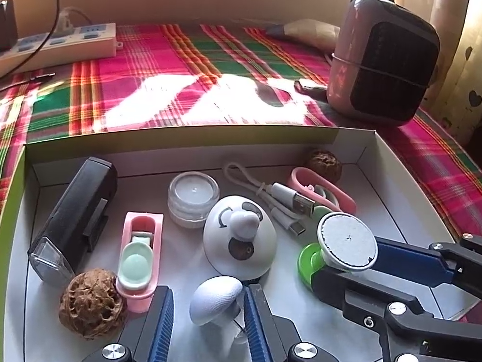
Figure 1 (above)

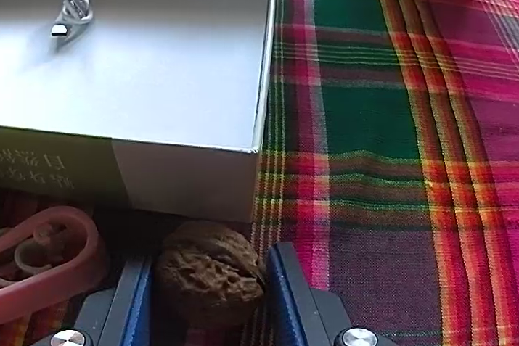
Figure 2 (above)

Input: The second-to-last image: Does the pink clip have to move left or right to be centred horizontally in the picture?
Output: Left
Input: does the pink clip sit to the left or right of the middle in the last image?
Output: Left
